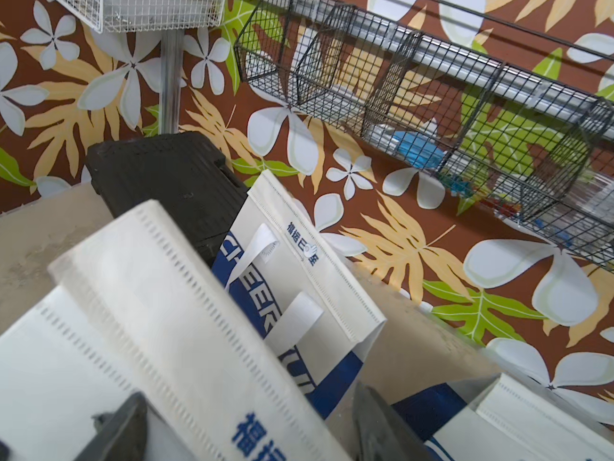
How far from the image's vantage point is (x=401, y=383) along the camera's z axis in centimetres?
54.4

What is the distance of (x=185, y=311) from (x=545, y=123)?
56.3cm

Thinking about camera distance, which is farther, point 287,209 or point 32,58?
point 32,58

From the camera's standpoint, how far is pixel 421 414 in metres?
0.366

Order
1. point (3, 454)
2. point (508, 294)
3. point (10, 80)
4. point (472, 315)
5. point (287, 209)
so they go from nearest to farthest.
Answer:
1. point (3, 454)
2. point (287, 209)
3. point (10, 80)
4. point (508, 294)
5. point (472, 315)

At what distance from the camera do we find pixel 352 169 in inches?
25.75

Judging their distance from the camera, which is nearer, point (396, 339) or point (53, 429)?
point (53, 429)

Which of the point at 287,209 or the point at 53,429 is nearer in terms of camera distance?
the point at 53,429

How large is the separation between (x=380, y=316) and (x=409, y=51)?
1.340ft

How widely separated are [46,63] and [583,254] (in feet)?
2.702

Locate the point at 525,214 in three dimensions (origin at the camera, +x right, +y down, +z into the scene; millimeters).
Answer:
(255, -18, 435)

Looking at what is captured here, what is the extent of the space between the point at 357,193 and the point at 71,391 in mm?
624

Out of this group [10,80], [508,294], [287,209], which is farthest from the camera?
[508,294]

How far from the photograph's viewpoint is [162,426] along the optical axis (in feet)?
0.280

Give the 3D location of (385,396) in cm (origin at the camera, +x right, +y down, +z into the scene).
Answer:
(11.4, 23.6, 51.6)

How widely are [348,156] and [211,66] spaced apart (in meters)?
0.365

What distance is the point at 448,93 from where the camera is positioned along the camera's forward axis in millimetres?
529

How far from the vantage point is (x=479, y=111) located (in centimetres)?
51.7

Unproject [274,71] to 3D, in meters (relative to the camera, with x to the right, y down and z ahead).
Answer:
(-0.062, -0.270, 0.576)

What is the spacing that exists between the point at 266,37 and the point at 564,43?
43.8cm

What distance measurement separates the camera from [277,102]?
2.165ft

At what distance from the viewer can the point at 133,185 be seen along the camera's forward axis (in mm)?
535

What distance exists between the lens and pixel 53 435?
0.271 feet
